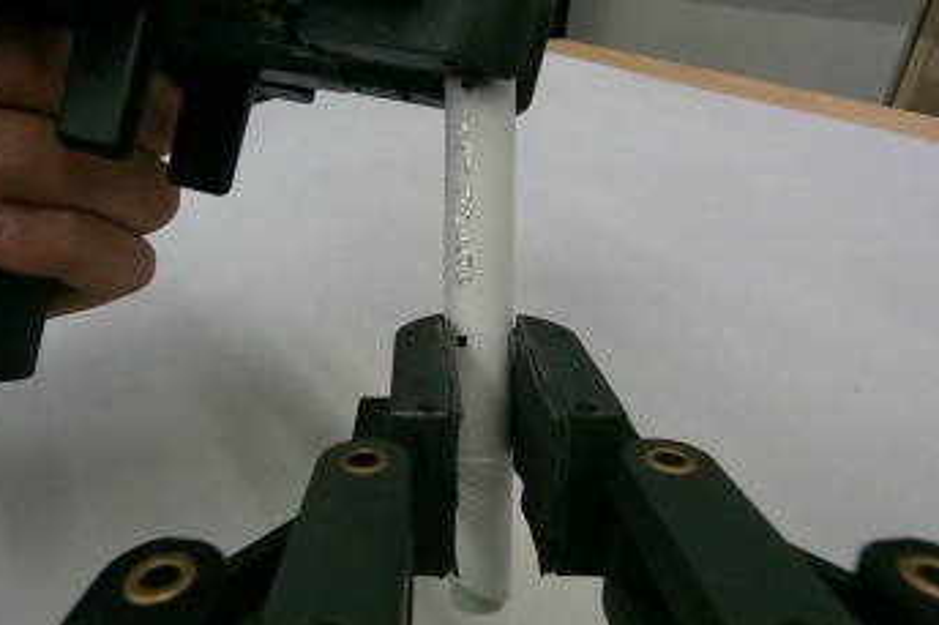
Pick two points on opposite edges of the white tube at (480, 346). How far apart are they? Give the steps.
Real size ≈ 7.8 cm
Endpoints: (480, 85), (480, 609)
Size in pixels = 609 - 85 = 524 px
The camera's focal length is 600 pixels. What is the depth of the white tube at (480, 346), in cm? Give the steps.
Distance = focal length · real size / size in pixels = 600 · 7.8 / 524 = 8.9 cm
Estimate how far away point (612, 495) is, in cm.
7.0
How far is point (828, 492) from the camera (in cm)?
17.3
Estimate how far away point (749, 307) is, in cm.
24.0
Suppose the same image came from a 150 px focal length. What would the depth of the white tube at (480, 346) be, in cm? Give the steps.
Distance = focal length · real size / size in pixels = 150 · 7.8 / 524 = 2.2 cm
